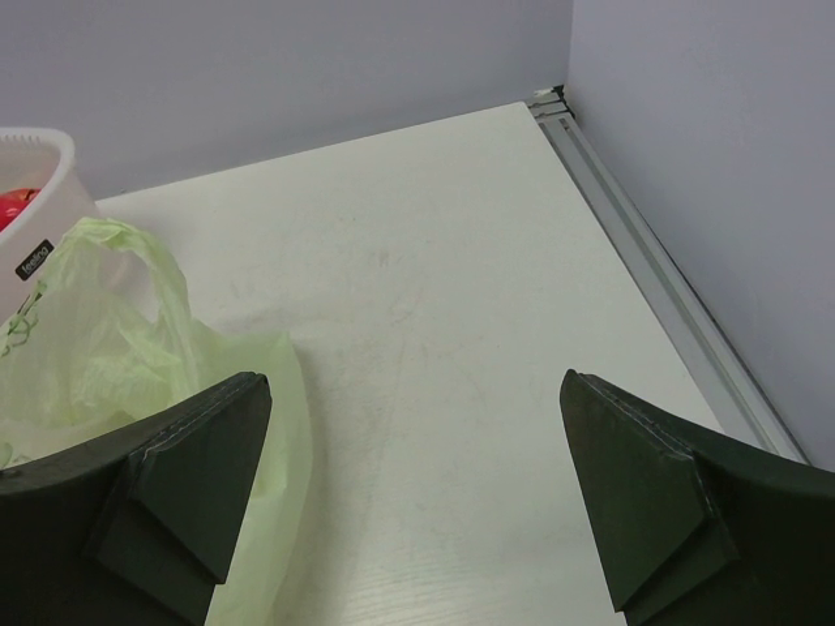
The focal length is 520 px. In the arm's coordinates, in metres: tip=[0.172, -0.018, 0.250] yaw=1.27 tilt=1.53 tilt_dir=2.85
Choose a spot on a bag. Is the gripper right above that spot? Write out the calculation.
Bag: pixel (88, 368)
Spot straight below the gripper: (467, 568)
Error right in the image ≈ -0.271 m
Error up in the image ≈ 0.123 m
Image right, in the arm's axes = (cos(yaw), sin(yaw)) = (cos(1.27), sin(1.27)) = (0.296, 0.955)
Image up, in the arm's axes = (-sin(yaw), cos(yaw)) = (-0.955, 0.296)
Move = error right * image right + error up * image up = -0.271 * (0.296, 0.955) + 0.123 * (-0.955, 0.296) = (-0.198, -0.222) m
Target = tip + move = (0.172, -0.018) + (-0.198, -0.222) = (-0.026, -0.240) m
Length of the move = sqrt((-0.198)^2 + (-0.222)^2) = 0.297 m
Lined up (within 0.02 m)? 0.297 >= 0.02, so no
